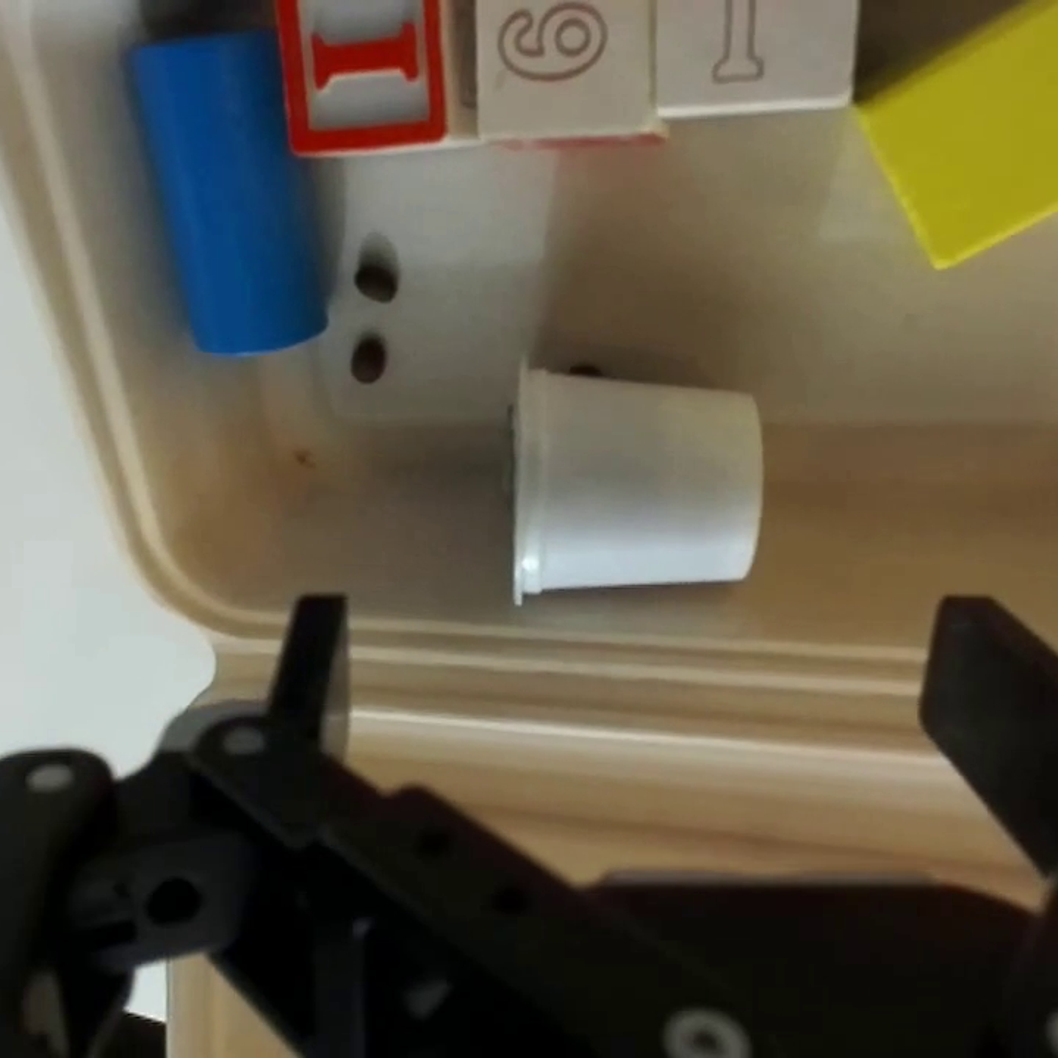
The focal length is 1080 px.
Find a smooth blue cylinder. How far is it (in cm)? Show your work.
Pixel: (210, 97)
Endpoints: (164, 208), (306, 175)
Span in pixels = √((306 − 164)² + (208 − 175)²) = 146 px
True span ≈ 2.9 cm
Distance from the camera = focal length × true span ÷ span in pixels = 1080 × 2.9 ÷ 146 = 21.5 cm
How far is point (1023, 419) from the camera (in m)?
0.213
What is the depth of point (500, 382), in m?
0.240
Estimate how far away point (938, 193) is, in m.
0.170
